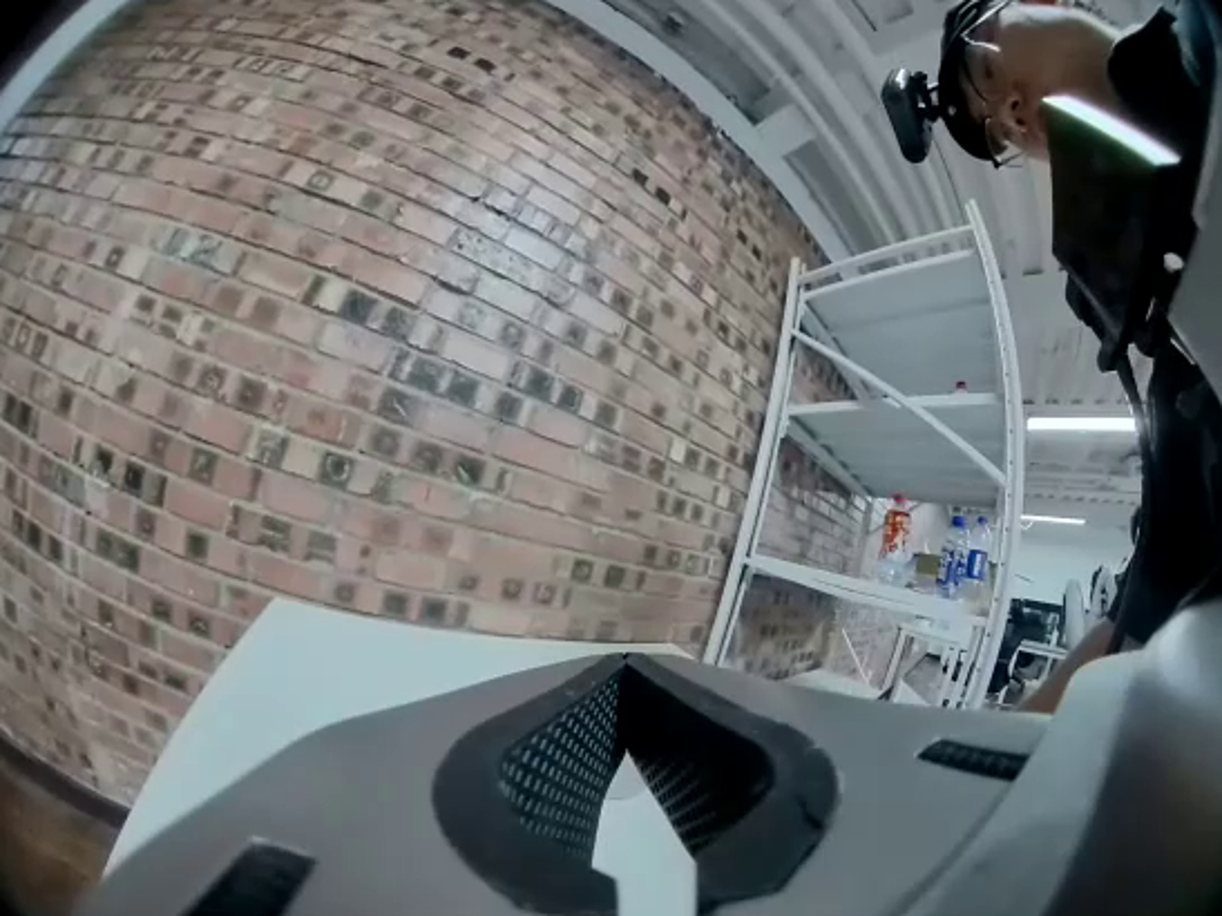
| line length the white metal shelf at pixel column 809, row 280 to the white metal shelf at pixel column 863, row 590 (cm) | 93.2 |
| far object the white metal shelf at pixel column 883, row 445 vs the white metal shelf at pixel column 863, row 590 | white metal shelf at pixel column 883, row 445 |
